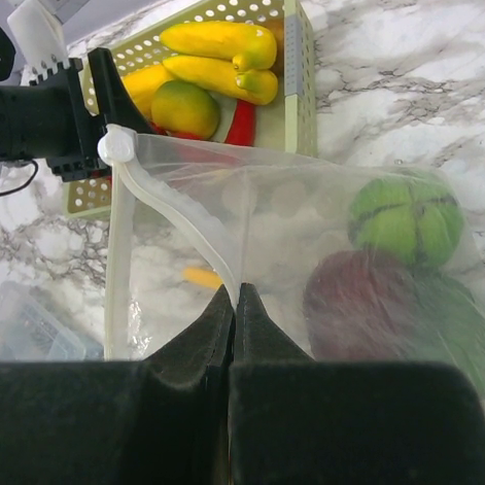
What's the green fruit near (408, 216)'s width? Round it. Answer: approximately 9 cm
